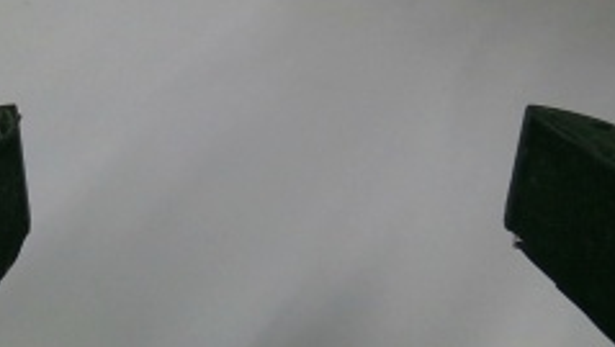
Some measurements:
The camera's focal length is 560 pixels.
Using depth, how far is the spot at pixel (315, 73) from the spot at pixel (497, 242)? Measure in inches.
Around 3.6 inches.
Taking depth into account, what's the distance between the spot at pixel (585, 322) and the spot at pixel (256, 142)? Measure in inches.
approx 4.5 inches
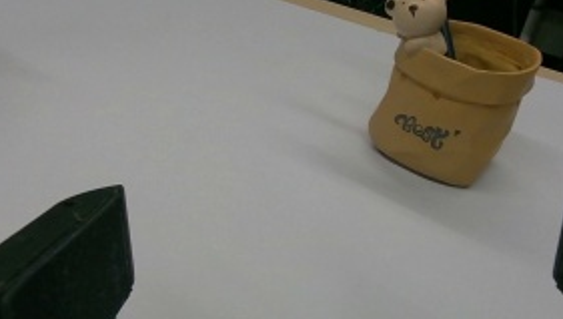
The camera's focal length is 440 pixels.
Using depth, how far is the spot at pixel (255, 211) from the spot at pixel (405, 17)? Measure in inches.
Around 5.1 inches.
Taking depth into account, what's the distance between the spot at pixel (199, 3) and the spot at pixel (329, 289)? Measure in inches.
approx 16.0 inches
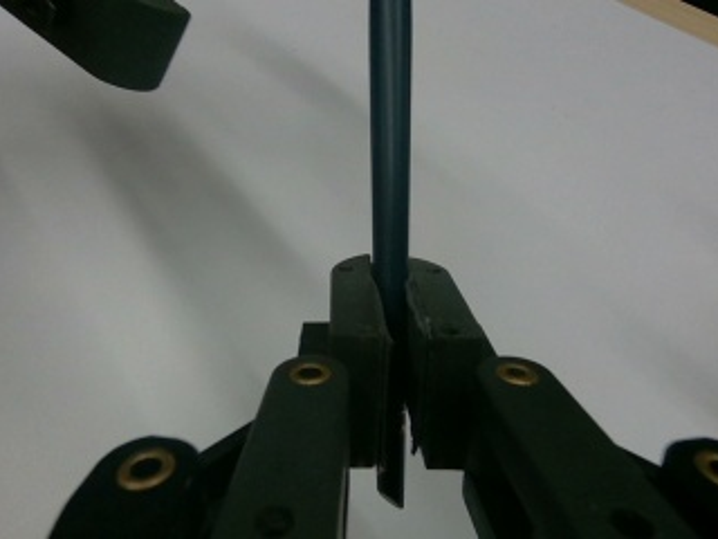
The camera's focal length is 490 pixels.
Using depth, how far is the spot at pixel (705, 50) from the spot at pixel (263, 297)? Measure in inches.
Around 12.6 inches.
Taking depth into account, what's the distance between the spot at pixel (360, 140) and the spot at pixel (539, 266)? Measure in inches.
approx 3.9 inches
